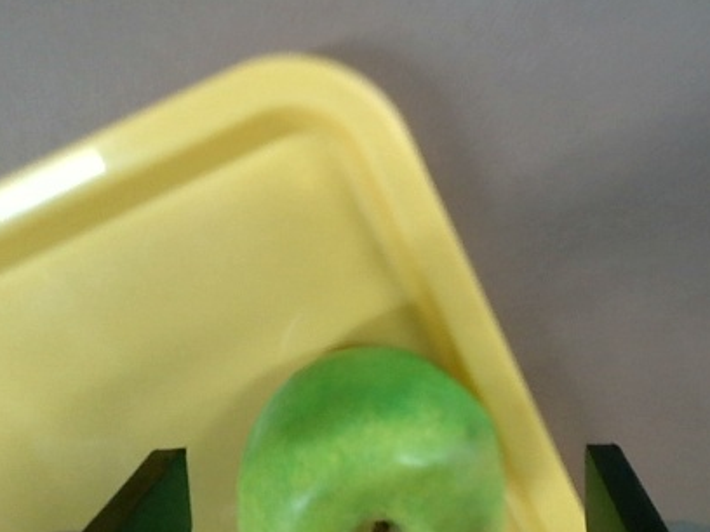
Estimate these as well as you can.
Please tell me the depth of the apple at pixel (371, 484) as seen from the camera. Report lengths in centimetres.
17.3 cm
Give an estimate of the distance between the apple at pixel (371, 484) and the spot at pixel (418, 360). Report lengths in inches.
1.7 in
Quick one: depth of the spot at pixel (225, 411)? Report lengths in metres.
0.240 m
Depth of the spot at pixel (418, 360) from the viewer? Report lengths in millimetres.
205 mm
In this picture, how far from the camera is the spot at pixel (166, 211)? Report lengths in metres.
0.221 m
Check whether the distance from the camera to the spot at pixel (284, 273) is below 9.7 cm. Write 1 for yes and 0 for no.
0
